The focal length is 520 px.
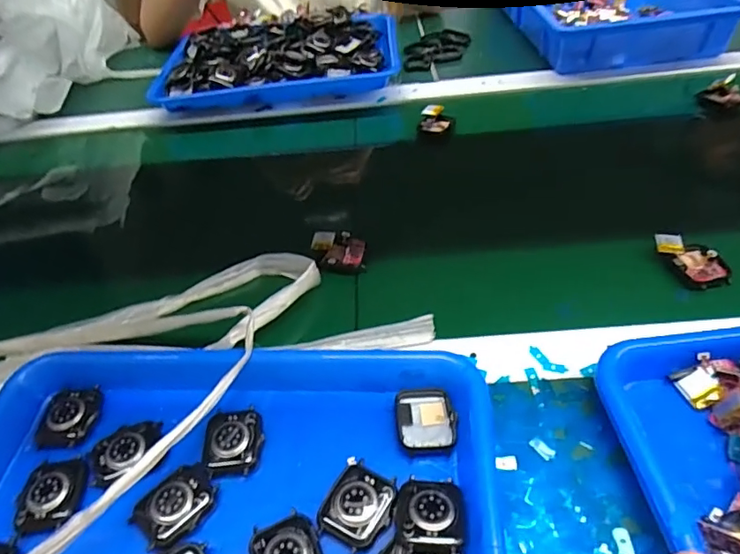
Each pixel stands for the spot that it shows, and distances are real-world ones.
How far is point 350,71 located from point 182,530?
566 millimetres

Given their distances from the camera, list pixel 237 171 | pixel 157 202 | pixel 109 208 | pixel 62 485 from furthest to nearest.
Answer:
pixel 157 202 → pixel 237 171 → pixel 109 208 → pixel 62 485

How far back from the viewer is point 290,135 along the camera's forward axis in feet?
2.305

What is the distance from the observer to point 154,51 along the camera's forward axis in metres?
0.863

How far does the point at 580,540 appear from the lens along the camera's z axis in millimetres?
287

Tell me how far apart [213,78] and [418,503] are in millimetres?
574

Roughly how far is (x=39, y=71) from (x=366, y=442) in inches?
26.79

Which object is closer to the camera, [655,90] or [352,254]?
[352,254]

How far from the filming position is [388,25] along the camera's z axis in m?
0.759

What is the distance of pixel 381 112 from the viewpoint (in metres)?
0.688

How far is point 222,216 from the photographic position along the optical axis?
5.791 ft

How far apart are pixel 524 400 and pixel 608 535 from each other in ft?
0.305

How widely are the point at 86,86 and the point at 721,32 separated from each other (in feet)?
2.847

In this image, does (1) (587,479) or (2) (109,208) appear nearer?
(1) (587,479)

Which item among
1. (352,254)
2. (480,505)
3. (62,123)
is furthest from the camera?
(62,123)

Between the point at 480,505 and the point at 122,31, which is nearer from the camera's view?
the point at 480,505

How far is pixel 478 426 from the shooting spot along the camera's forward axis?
1.030ft

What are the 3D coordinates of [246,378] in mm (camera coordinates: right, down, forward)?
(-90, 74, 374)

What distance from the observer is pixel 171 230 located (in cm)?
225.5

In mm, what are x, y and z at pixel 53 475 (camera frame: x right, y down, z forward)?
(-199, 125, 320)

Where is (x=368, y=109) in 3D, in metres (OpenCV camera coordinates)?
(-0.002, -0.221, 0.681)

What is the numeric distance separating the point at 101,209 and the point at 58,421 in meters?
0.552

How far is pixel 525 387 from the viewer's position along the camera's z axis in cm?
35.9
